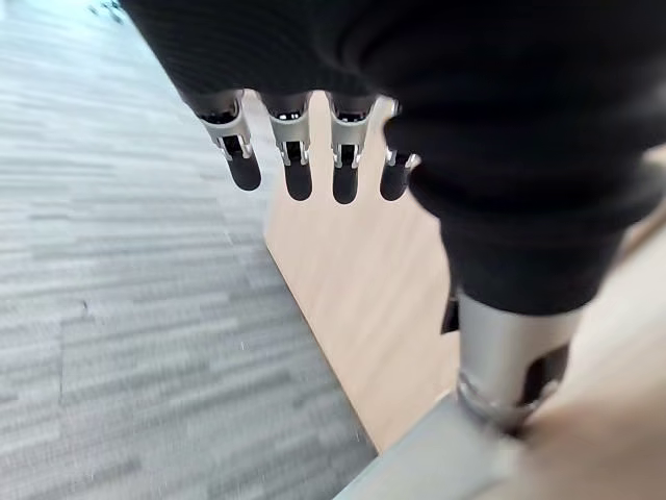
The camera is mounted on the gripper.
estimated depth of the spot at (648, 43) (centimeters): 3.7
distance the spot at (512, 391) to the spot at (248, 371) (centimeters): 77.5
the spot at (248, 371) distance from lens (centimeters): 80.1
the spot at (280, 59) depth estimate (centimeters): 6.2
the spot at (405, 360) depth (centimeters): 62.8
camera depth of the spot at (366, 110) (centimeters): 12.3
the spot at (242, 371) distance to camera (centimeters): 79.7
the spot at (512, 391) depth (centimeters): 13.1
